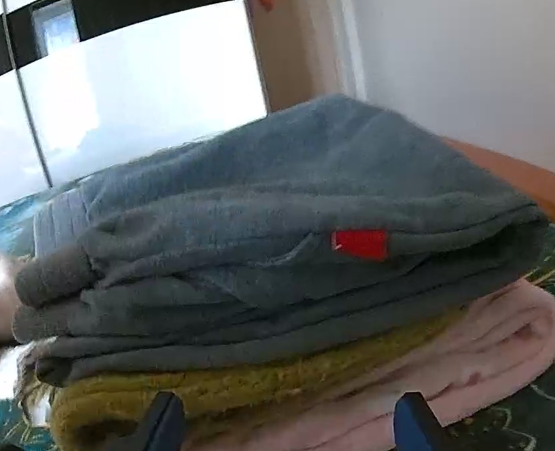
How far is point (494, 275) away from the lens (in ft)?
0.542

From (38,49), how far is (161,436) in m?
1.928

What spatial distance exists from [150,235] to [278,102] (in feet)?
11.117

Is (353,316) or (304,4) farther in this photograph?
(304,4)

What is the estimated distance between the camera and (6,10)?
1.350m

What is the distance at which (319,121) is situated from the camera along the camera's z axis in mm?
245

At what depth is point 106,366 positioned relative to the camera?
5.98 inches

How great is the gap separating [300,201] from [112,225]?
0.085 m

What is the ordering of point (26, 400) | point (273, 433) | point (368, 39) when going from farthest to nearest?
1. point (368, 39)
2. point (26, 400)
3. point (273, 433)

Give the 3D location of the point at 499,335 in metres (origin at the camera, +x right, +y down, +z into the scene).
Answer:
(0.133, 0.061, 0.211)

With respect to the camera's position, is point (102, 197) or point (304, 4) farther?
point (304, 4)

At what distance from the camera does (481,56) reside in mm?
1794

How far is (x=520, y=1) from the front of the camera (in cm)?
138.8

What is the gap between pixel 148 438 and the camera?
82 millimetres

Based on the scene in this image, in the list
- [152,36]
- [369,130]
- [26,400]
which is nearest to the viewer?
[369,130]

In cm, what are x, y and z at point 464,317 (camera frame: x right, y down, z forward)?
(10.3, 4.8, 20.3)

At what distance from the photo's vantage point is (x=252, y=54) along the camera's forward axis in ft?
5.744

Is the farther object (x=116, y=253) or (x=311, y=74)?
(x=311, y=74)

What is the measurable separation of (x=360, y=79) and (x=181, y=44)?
77.50 inches

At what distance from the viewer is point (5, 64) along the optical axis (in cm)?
143.5

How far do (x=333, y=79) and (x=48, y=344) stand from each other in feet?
11.616

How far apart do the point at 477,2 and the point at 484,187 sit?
210.8cm

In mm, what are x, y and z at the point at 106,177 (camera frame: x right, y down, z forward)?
(-111, -34, 249)
